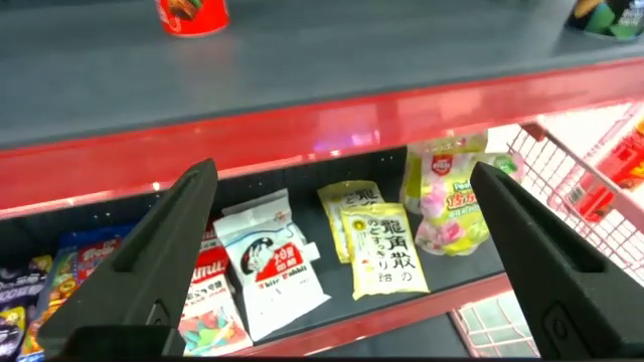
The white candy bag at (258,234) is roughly 11.9 centimetres across.
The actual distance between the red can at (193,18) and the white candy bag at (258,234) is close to 38.0 centimetres.
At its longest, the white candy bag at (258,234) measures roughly 21.2 centimetres.
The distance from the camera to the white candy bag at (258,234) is 60.3 centimetres.
